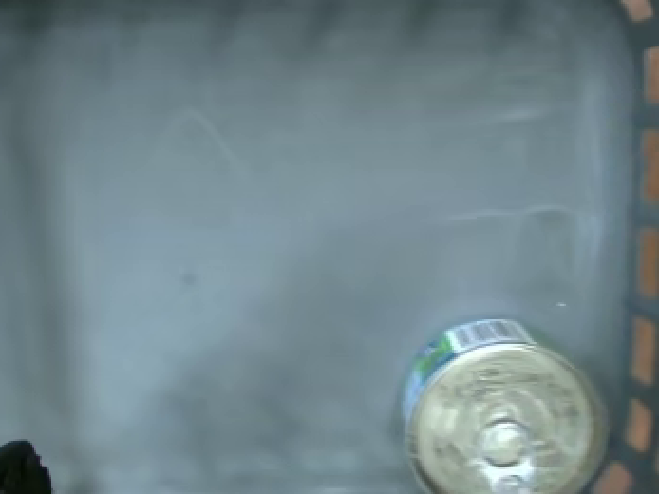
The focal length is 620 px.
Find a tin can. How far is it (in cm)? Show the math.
Location: (504, 415)
Endpoints: (414, 361), (580, 489)
Size in the image = sqrt((580 - 414)^2 + (489 - 361)^2) = 210 px
Physical size: about 8.2 cm
Distance = focal length * physical size / size in the image = 620 * 8.2 / 210 = 24.2 cm
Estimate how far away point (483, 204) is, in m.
0.248
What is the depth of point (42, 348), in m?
0.262
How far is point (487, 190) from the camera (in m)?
0.247
